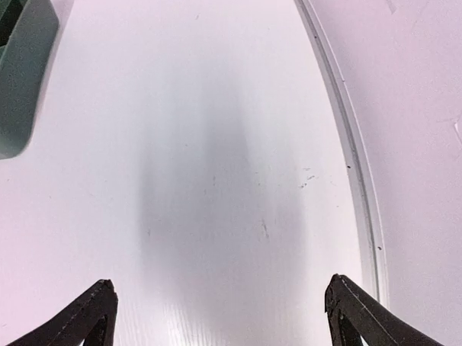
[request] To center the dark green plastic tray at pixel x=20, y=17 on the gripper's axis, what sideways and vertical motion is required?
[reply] 8.2 inches left and 5.6 inches up.
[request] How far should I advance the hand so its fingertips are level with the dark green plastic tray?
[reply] Estimated 7.0 inches.
